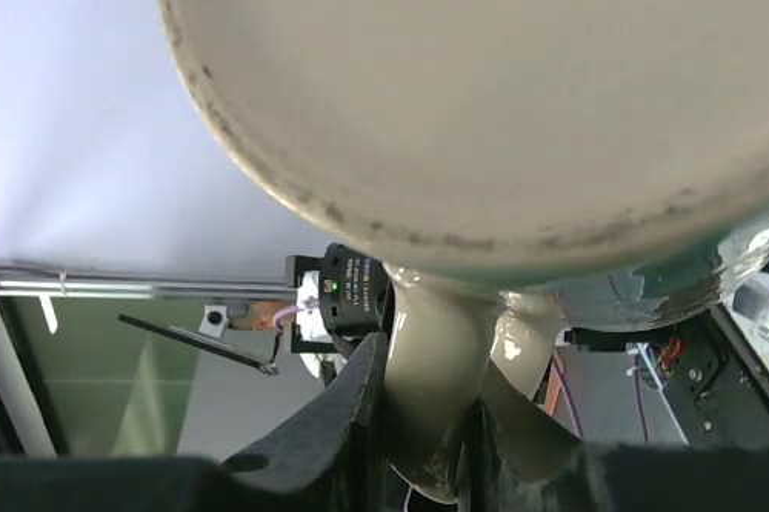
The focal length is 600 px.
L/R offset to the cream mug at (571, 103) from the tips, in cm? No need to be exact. 2 cm right
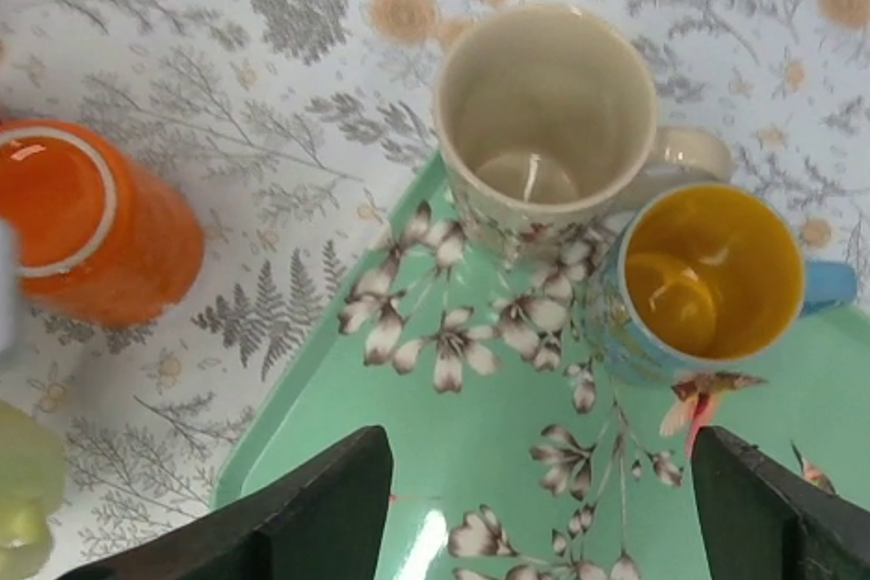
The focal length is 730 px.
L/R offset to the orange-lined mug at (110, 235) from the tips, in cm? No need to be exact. 19 cm left
